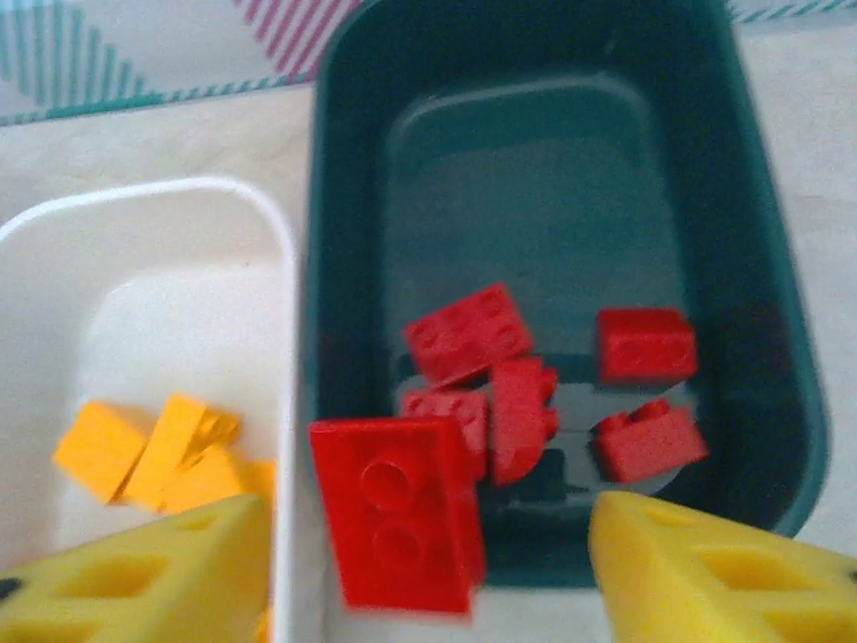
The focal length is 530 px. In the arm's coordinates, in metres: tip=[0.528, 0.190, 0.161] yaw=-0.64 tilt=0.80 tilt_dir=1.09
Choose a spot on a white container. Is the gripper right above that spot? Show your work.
White container: at (143, 294)
Where the gripper would land: (485, 510)
Gap right in the image ~ -0.182 m
Gap up in the image ~ 0.114 m
Image right, in the arm's axes = (cos(yaw), sin(yaw)) = (cos(-0.64), sin(-0.64)) = (0.802, -0.597)
Image up, in the arm's axes = (-sin(yaw), cos(yaw)) = (0.597, 0.802)
Move = gap right * image right + gap up * image up = -0.182 * (0.802, -0.597) + 0.114 * (0.597, 0.802) = (-0.078, 0.200) m
Goal = tip + move = (0.528, 0.190) + (-0.078, 0.200) = (0.450, 0.390) m
Distance to move = sqrt((-0.078)**2 + 0.200**2) = 0.215 m
Lined up (within 0.02 m)? 0.215 >= 0.02, so no
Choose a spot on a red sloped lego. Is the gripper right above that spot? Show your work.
Red sloped lego: at (474, 334)
Where the gripper would land: (485, 510)
Gap right in the image ~ 0.001 m
Gap up in the image ~ 0.073 m
Image right, in the arm's axes = (cos(yaw), sin(yaw)) = (cos(-0.64), sin(-0.64)) = (0.802, -0.597)
Image up, in the arm's axes = (-sin(yaw), cos(yaw)) = (0.597, 0.802)
Move = gap right * image right + gap up * image up = 0.001 * (0.802, -0.597) + 0.073 * (0.597, 0.802) = (0.044, 0.058) m
Goal = tip + move = (0.528, 0.190) + (0.044, 0.058) = (0.572, 0.248) m
Distance to move = sqrt(0.044**2 + 0.058**2) = 0.073 m
Lined up (within 0.02 m)? 0.073 >= 0.02, so no
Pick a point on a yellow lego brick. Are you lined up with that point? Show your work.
Yellow lego brick: at (99, 449)
Where the gripper would land: (485, 510)
Gap right in the image ~ -0.166 m
Gap up in the image ~ 0.027 m
Image right, in the arm's axes = (cos(yaw), sin(yaw)) = (cos(-0.64), sin(-0.64)) = (0.802, -0.597)
Image up, in the arm's axes = (-sin(yaw), cos(yaw)) = (0.597, 0.802)
Move = gap right * image right + gap up * image up = -0.166 * (0.802, -0.597) + 0.027 * (0.597, 0.802) = (-0.117, 0.121) m
Goal = tip + move = (0.528, 0.190) + (-0.117, 0.121) = (0.411, 0.311) m
Distance to move = sqrt((-0.117)**2 + 0.121**2) = 0.168 m
Lined up (within 0.02 m)? 0.168 >= 0.02, so no
